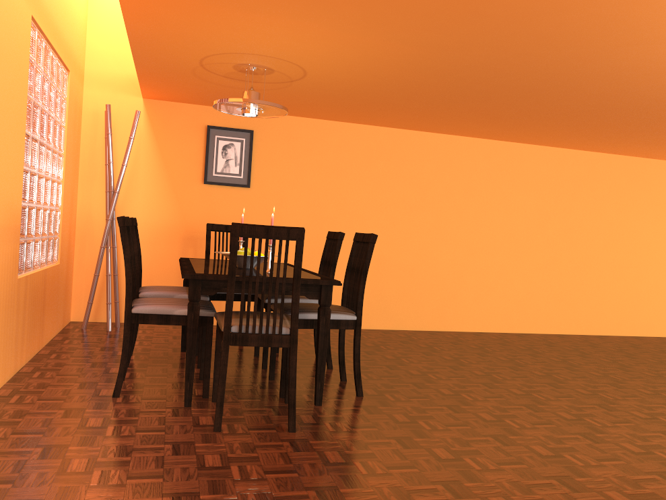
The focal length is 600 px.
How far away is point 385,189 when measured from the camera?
16.6 feet

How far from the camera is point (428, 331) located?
5160 mm

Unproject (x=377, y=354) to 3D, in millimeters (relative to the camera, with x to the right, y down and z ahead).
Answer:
(297, 701, 3994)

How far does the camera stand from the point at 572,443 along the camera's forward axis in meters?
2.43

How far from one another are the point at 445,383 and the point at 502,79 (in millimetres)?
1729

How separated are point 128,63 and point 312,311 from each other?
2.78 meters

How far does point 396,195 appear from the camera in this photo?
509cm

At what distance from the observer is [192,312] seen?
2538mm

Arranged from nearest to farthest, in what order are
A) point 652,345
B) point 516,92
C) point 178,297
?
point 178,297
point 516,92
point 652,345

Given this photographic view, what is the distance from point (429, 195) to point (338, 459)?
3419 mm

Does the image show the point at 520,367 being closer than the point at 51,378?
No

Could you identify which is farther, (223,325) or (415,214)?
(415,214)

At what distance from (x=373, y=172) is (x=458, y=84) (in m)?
1.59

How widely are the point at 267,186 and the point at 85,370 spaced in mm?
2199

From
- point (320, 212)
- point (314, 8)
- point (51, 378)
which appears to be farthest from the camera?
point (320, 212)

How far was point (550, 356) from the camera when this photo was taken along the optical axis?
4392mm

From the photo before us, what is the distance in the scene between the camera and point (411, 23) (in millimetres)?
2594

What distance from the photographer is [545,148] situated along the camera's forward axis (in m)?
5.44

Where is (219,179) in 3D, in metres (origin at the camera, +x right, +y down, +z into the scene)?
(-0.89, -0.55, 4.69)

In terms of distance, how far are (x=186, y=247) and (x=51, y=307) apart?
120cm

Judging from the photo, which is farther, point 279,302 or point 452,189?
point 452,189

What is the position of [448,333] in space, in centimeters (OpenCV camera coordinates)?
(99, 72, 513)

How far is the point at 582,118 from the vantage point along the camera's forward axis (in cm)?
422
